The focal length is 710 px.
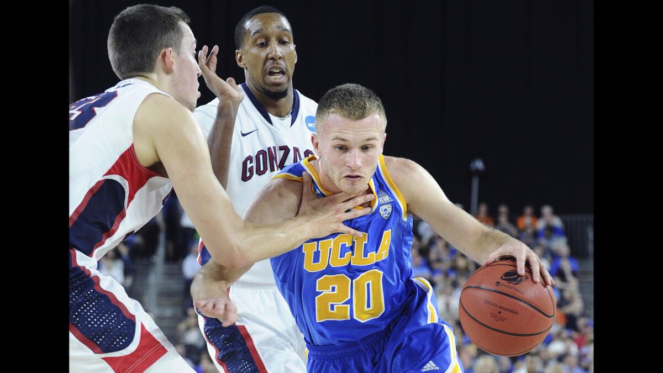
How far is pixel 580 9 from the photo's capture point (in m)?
13.1

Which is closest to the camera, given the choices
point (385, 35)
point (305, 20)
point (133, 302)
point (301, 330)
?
point (133, 302)

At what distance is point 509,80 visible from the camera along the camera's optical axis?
12.8 meters

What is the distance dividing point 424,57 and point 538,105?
297 centimetres

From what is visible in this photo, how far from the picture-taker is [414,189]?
11.7ft

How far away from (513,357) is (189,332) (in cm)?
450

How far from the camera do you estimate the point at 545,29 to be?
12.7 meters

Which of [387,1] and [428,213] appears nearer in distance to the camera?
[428,213]

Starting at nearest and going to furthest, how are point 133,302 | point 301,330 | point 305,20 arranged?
point 133,302, point 301,330, point 305,20

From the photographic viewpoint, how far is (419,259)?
11.0 metres

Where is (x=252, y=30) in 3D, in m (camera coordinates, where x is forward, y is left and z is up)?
(4.56, 0.51, 0.99)

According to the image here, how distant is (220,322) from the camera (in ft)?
13.3

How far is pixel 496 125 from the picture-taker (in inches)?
514

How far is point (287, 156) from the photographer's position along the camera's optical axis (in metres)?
4.45

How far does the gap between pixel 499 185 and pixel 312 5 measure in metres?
5.82

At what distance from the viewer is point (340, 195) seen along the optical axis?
3.52 m

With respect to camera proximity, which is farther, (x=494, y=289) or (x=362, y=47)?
(x=362, y=47)

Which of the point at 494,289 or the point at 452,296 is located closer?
the point at 494,289

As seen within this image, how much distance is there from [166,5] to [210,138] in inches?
274

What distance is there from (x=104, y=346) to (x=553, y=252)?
941 cm

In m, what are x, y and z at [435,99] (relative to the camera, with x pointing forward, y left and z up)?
(12.29, -1.78, 1.49)

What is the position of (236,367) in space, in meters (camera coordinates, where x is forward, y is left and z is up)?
(4.04, 0.54, -1.02)

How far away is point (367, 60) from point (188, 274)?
4.10 metres
